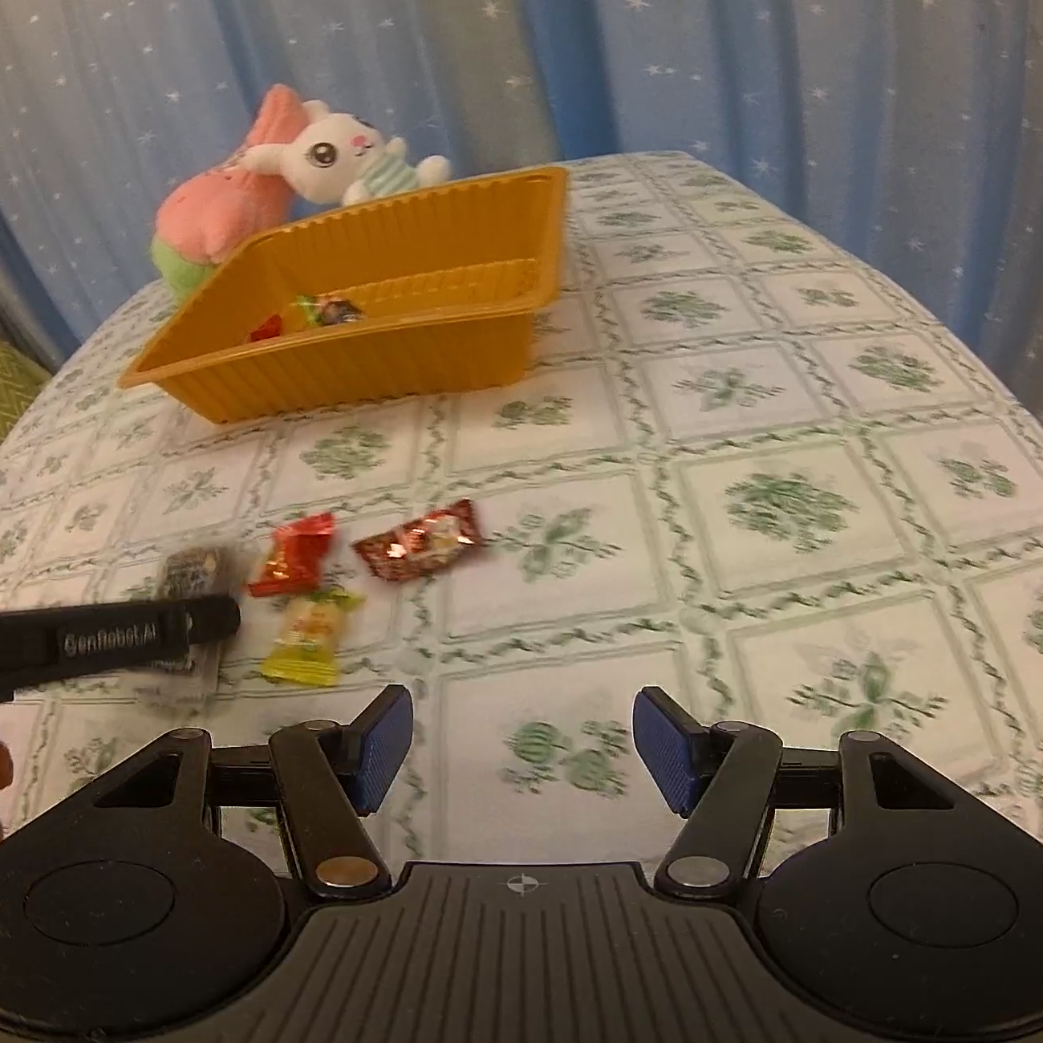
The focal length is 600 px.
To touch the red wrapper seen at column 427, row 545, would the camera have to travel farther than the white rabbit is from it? no
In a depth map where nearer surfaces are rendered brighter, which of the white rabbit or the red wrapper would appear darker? the white rabbit
